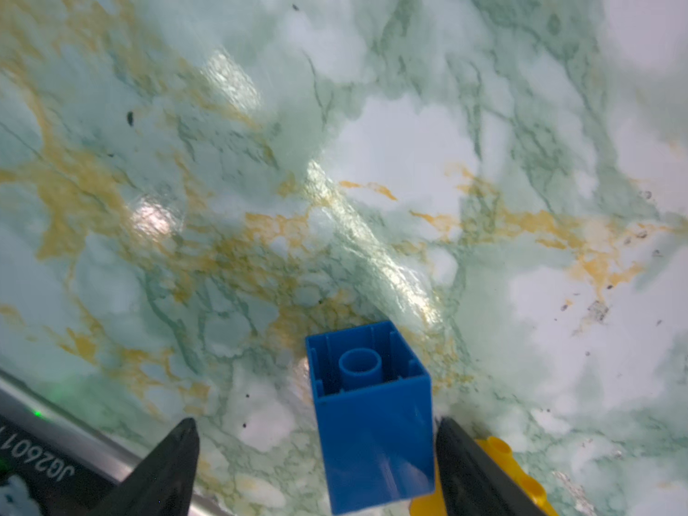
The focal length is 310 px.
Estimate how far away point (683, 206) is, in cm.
11.6
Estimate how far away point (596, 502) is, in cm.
15.3
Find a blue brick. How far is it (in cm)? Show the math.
Location: (368, 377)
Opposite edges: (318, 425), (431, 406)
Span in the image = sqrt((431 - 318)^2 + (425 - 406)^2) = 115 px
True span: about 3.1 cm
Distance from the camera = focal length * true span / span in the image = 310 * 3.1 / 115 = 8.4 cm
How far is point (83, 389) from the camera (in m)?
0.105
